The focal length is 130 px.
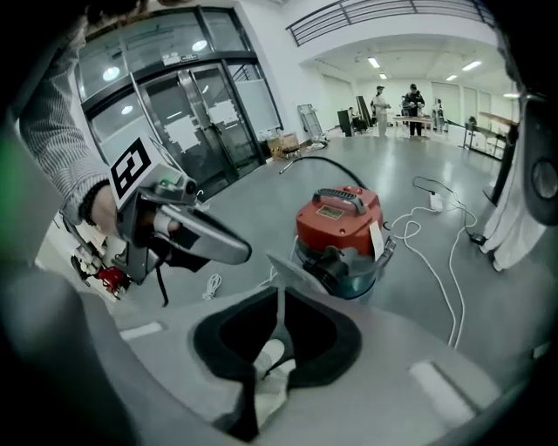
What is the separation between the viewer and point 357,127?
406.5 cm

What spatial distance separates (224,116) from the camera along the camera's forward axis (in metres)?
1.955

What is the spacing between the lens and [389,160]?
1.359m

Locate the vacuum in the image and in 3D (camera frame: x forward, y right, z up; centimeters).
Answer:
[339,228], at (26.6, 12.7, -1.3)

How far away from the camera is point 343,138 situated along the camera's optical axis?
300.6cm

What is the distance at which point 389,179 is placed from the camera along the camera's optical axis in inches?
41.01

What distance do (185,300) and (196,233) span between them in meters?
1.000

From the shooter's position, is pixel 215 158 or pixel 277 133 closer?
pixel 215 158

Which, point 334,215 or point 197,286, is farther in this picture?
point 197,286

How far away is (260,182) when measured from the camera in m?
1.998

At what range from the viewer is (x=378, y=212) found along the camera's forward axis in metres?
0.306

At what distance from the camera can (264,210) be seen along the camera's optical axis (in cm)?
130.3

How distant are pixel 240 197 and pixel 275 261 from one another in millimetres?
1650

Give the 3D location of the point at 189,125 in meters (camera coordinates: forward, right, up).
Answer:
(1.651, -1.511, 1.620)

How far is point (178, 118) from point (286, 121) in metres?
2.275

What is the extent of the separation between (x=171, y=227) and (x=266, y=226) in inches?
39.23

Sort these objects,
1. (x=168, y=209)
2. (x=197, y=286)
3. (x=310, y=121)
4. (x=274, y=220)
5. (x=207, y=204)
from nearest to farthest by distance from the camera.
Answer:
(x=168, y=209) → (x=197, y=286) → (x=274, y=220) → (x=207, y=204) → (x=310, y=121)

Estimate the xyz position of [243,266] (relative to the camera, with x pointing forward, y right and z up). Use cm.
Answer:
(84.0, -24.2, -29.3)
